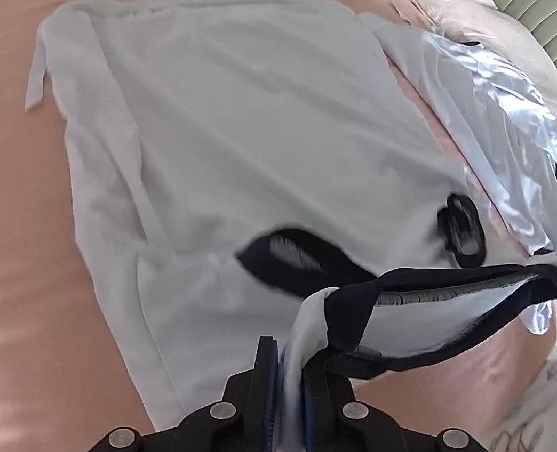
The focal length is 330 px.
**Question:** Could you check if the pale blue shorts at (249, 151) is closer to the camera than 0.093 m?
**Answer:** No.

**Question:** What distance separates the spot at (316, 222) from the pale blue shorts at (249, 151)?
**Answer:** Between the spot at (316, 222) and the pale blue shorts at (249, 151), the distance is 6.2 cm.

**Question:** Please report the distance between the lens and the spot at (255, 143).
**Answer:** The spot at (255, 143) lies at roughly 21.1 cm from the camera.

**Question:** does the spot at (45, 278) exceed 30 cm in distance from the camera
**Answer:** No.

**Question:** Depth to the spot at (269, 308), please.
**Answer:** The estimated depth of the spot at (269, 308) from the camera is 16.8 cm.

